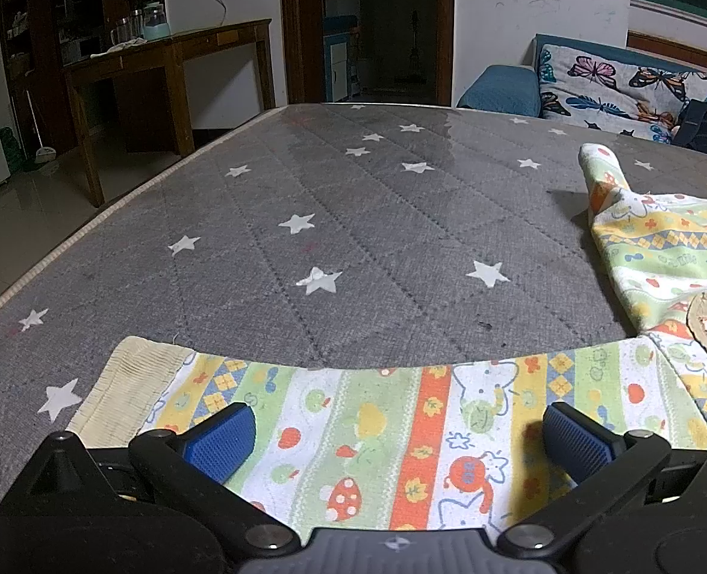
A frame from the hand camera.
> Could you tell me how far apart the grey star-print table at 368,213 and point 303,70 really are? Use metres. Format: JSON
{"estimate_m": 2.27}
> Which of these is closer to the viewer: the grey star-print table at 368,213 or the wooden desk at 170,55? Format: JSON
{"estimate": "grey star-print table"}
> How far away does point 706,17 sit from the point where this was shot? Use metres. Format: JSON
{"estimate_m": 1.65}
> What's the z-distance of point 700,569 from the camera? Use metres. Format: JSON
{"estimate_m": 0.04}
> Judging by depth only, is point 303,70 nearer to the viewer than point 604,478? Format: JSON
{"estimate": false}
> Give me the depth of point 351,37. Use metres. Format: JSON
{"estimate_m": 3.14}
> Out of point 508,88 and point 546,525, which is closer in? Format: JSON
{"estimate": "point 546,525"}
